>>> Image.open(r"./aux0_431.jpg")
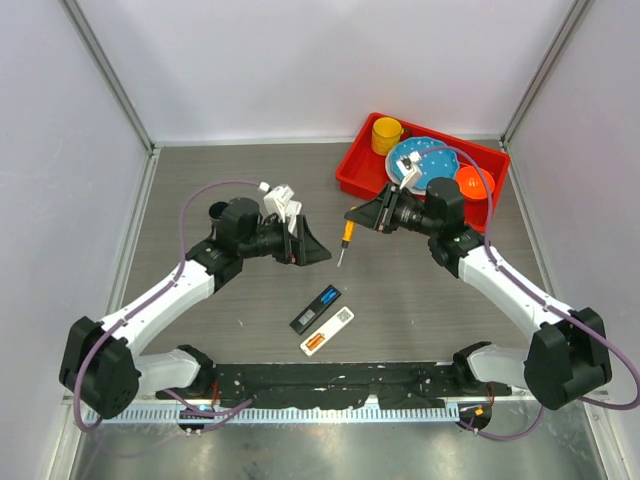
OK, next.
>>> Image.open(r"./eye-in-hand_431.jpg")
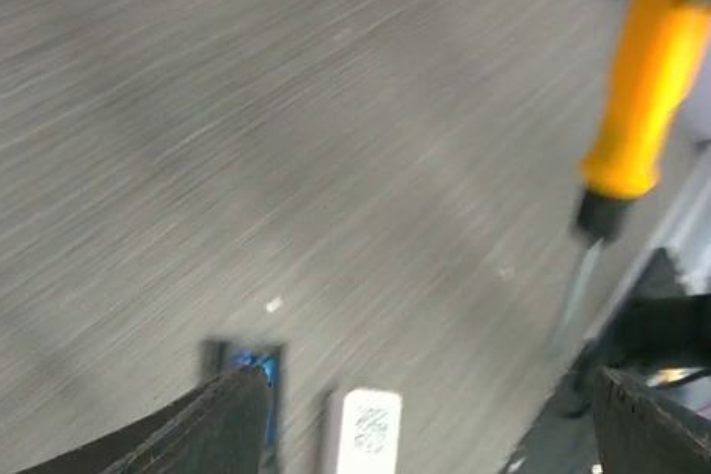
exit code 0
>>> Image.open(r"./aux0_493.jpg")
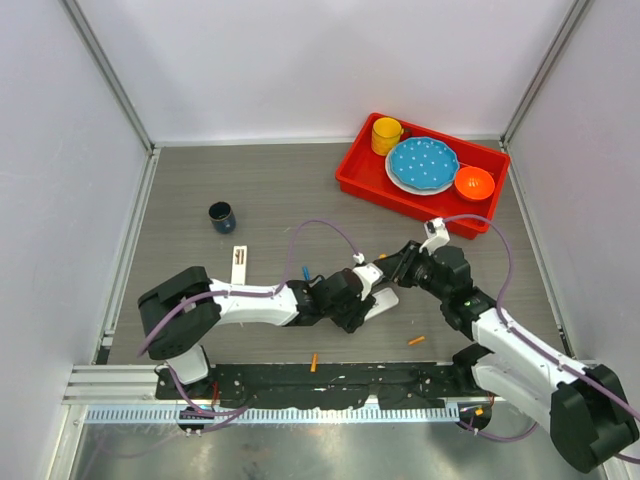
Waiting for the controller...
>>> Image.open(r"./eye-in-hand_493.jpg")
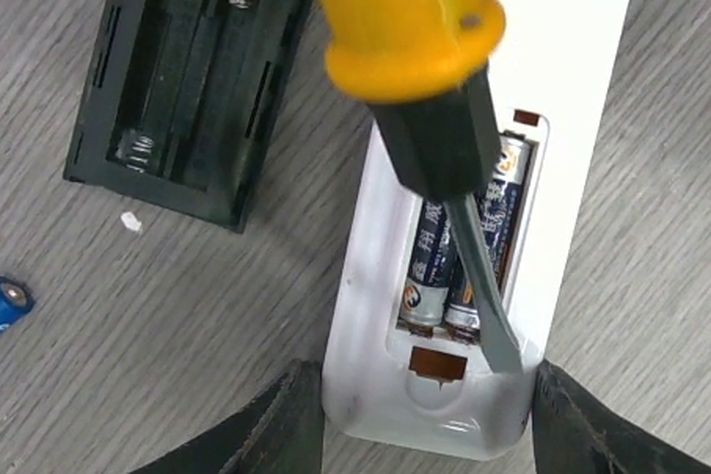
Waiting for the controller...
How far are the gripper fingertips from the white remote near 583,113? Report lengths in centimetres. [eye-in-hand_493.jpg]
7.0 centimeters.
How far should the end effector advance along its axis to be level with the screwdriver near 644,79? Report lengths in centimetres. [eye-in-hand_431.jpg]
It's 4.2 centimeters.
